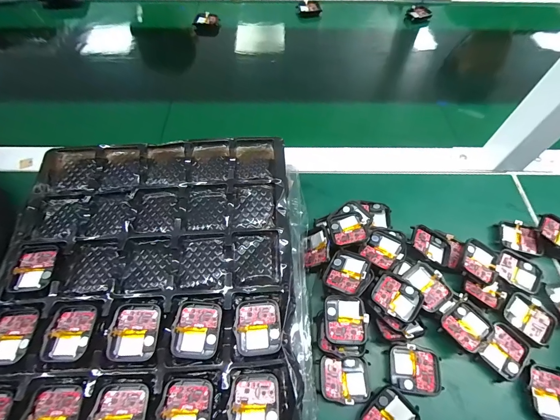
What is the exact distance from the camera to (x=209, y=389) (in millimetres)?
217

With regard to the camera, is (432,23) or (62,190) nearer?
(62,190)

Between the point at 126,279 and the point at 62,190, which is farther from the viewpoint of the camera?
the point at 62,190

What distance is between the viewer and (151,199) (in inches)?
11.86

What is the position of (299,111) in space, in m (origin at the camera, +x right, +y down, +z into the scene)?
(0.040, -0.198, 0.593)

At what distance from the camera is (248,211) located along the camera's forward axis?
0.958 feet

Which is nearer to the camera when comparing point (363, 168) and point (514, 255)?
point (514, 255)

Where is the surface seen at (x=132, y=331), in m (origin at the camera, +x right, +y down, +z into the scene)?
(-0.117, 0.096, 0.233)

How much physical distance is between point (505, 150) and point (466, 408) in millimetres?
286

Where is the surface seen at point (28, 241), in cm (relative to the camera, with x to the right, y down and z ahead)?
(-23.5, 3.0, 27.5)

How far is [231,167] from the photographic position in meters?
0.318

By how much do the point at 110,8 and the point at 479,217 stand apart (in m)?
1.041

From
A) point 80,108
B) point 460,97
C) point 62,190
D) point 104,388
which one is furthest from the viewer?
point 460,97

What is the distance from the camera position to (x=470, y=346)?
25.8 cm

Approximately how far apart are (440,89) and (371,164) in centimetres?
102.9

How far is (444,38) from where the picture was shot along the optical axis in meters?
1.074

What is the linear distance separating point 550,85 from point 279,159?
0.931ft

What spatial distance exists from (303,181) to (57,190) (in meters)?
0.264

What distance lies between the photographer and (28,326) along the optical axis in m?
0.237

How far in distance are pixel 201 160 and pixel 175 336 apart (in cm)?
17.9

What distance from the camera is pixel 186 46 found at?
37.45 inches

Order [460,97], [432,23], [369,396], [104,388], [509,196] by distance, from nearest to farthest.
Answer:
[104,388] → [369,396] → [509,196] → [432,23] → [460,97]

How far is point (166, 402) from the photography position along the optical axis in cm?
21.3
